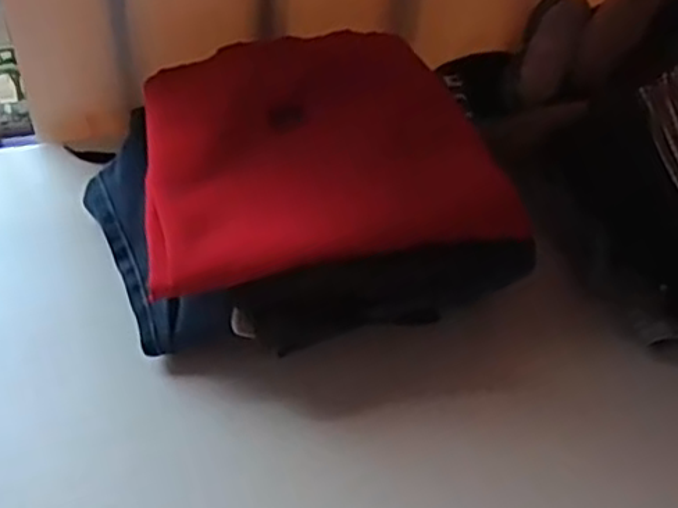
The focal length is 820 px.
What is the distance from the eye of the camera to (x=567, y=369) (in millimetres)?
604

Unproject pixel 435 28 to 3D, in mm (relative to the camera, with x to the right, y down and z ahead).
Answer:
(81, -191, 698)

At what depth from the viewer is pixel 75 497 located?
0.499 meters

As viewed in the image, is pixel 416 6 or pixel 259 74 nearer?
pixel 259 74

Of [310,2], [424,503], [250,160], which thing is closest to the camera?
[250,160]

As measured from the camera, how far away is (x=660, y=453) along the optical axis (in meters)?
0.595

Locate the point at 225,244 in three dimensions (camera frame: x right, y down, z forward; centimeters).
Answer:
(-6.9, -0.5, 49.7)

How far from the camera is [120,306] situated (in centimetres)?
57.6

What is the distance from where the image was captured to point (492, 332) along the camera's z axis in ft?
1.978

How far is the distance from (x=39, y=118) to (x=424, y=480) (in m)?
0.424

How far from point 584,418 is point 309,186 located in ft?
0.879

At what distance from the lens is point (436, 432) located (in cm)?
59.7

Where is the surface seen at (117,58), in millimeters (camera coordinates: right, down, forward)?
(-182, -161, 671)

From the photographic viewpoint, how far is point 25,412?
52.9 centimetres

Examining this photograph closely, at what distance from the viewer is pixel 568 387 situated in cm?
60.5

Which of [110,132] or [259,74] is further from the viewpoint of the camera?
[110,132]

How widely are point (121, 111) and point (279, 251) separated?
271 millimetres

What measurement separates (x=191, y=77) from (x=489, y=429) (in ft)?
1.094

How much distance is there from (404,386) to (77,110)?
0.353 m

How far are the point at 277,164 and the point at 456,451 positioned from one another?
0.246 metres

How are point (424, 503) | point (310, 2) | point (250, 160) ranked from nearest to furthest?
point (250, 160) < point (424, 503) < point (310, 2)

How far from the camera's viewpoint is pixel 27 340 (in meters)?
0.563

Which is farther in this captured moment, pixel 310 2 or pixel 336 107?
pixel 310 2
